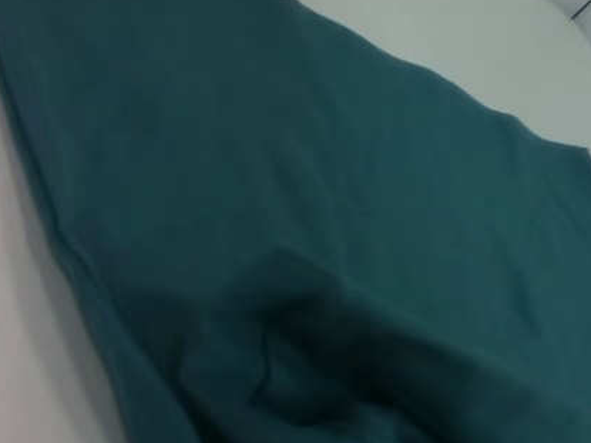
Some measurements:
From the viewpoint of this photo, the shirt located at [332, 208] is 38.9 centimeters away.
From the viewpoint of this photo, the spot at [457, 131] is 55.9 centimeters away.
From the viewpoint of this photo, the spot at [343, 22] is 55.8 centimeters away.
From the viewpoint of this photo, the spot at [452, 292] is 41.2 centimeters away.
From the viewpoint of this photo, the spot at [333, 204] is 39.3 centimeters away.
From the viewpoint of this photo, the spot at [472, 318] is 40.8 centimeters away.
